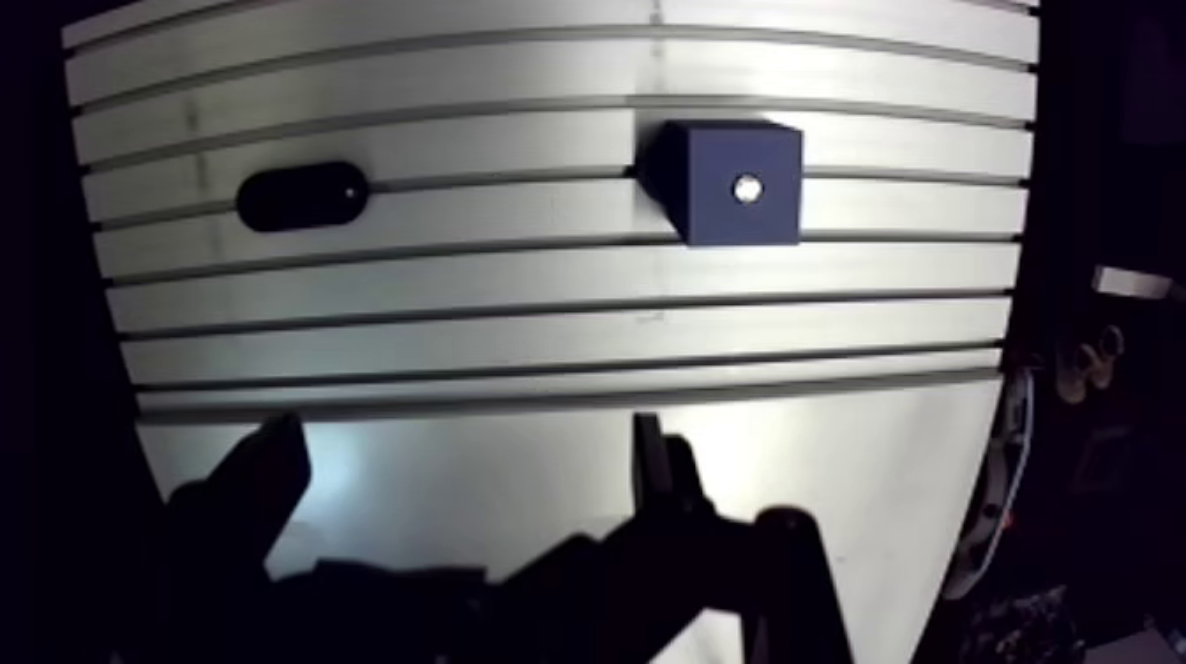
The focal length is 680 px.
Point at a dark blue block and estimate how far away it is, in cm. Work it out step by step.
Location: (706, 152)
Endpoints: (719, 120), (719, 244)
Apparent size = 244 - 120 = 124 px
Actual size: about 7.8 cm
Depth = focal length * actual size / apparent size = 680 * 7.8 / 124 = 42.8 cm
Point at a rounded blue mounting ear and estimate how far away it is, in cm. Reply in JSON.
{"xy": [306, 196], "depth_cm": 44.4}
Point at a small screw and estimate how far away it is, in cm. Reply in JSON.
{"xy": [747, 186], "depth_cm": 39.9}
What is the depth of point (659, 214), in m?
0.48
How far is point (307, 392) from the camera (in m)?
0.52
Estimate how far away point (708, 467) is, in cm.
55.6
